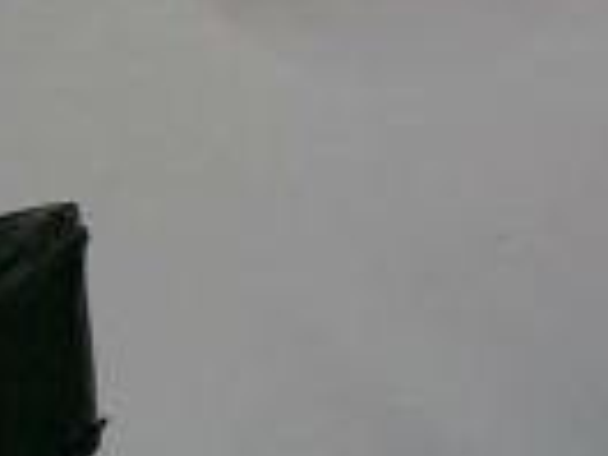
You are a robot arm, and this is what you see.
Depth of point (29, 126) from the viewer? I need it in cm.
About 28.9 cm.
What depth would a depth sensor at the camera report for point (246, 57)? I need it in cm.
About 29.2 cm.
Point (352, 449) to point (527, 172), how far? I need it in cm.
About 8.1 cm.
